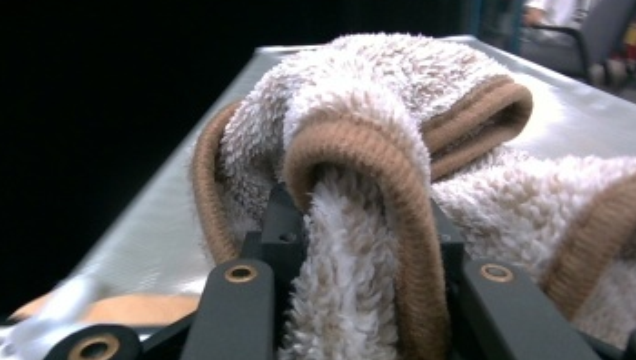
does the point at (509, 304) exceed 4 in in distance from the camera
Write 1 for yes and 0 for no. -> 0
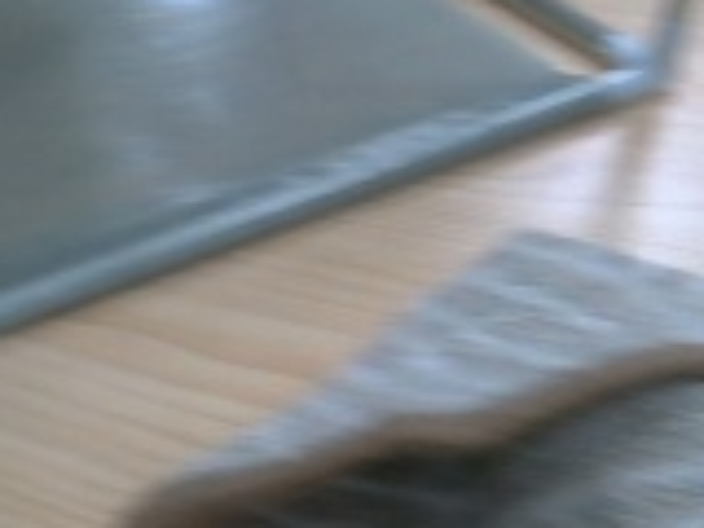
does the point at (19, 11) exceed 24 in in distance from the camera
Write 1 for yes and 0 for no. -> 0
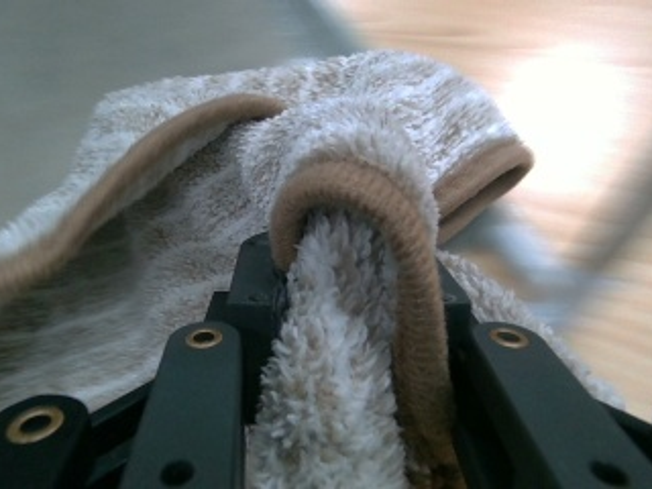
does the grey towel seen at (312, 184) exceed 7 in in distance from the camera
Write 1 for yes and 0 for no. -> 0
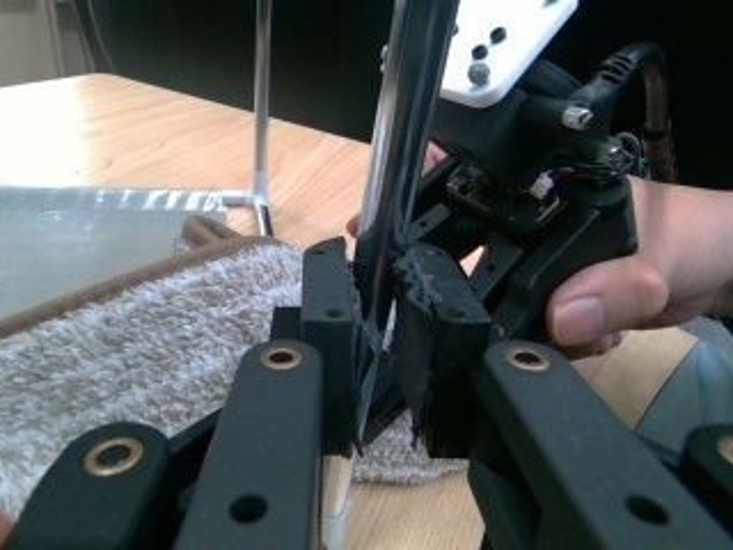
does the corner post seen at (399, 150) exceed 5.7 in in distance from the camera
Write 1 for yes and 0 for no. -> 0
